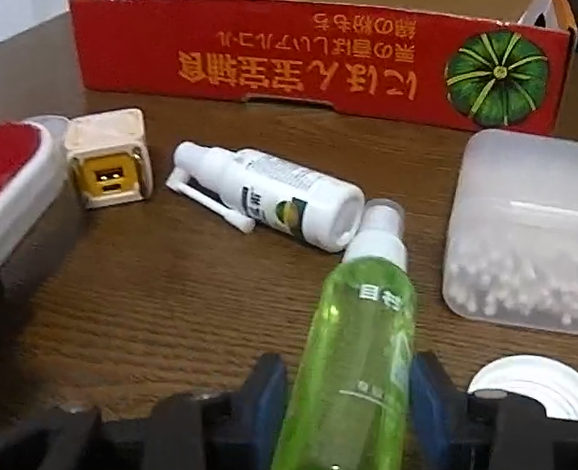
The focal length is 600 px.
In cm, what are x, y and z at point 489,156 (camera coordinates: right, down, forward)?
(7.9, -3.1, 22.6)

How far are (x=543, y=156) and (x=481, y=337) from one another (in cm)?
7.9

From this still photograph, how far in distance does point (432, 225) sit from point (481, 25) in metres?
0.12

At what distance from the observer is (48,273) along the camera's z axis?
238mm

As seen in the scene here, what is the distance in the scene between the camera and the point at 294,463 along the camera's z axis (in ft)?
0.38

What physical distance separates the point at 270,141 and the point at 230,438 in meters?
0.25

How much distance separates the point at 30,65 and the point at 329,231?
1.253 feet

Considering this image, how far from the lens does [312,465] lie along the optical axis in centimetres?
11.3

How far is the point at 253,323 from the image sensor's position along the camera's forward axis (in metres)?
0.21

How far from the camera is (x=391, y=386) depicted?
0.13 m

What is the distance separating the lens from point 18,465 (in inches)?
3.02

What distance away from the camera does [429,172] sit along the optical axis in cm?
30.0

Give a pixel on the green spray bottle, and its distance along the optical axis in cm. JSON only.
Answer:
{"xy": [352, 371], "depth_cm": 12.9}

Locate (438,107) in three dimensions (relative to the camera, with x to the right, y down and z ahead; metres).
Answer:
(0.086, -0.074, 0.334)

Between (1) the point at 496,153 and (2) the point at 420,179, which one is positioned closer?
(1) the point at 496,153

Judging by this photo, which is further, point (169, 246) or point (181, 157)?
point (181, 157)

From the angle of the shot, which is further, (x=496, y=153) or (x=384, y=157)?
(x=384, y=157)

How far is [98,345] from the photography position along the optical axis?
205mm

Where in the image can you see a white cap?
[538,383]
